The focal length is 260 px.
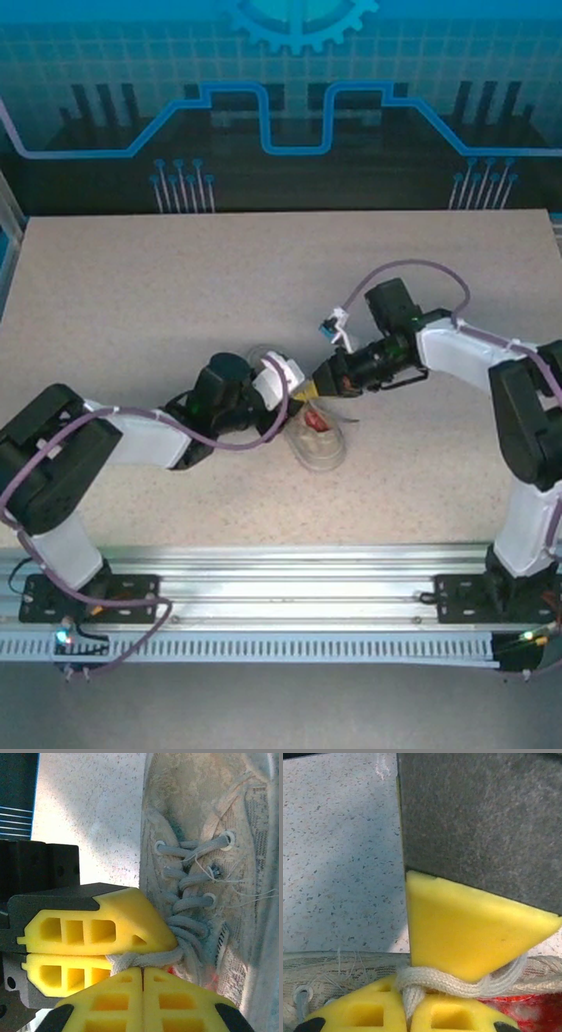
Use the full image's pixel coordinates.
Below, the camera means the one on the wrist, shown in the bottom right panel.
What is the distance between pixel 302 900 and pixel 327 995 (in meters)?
0.110

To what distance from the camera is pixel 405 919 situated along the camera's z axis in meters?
0.188

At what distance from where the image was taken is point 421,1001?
0.237ft

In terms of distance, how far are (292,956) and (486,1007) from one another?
9.8 centimetres

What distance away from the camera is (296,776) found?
1.012ft

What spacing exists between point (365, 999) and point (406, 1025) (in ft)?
0.053

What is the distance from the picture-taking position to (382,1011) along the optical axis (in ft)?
0.228

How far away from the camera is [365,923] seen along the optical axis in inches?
7.31

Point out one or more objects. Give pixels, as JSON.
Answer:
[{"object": "white lace", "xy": [423, 989]}]

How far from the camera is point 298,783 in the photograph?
300 mm

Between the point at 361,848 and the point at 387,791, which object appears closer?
the point at 361,848

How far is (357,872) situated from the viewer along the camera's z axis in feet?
0.706

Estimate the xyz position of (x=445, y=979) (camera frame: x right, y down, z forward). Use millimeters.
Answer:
(6, 24, 72)

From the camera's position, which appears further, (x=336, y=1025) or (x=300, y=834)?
(x=300, y=834)

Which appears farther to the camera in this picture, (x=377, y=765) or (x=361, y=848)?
(x=377, y=765)

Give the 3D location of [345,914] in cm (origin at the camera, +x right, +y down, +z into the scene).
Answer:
(-5.8, 1.6, 19.0)

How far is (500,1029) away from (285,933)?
0.167 m

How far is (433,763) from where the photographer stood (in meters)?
0.050
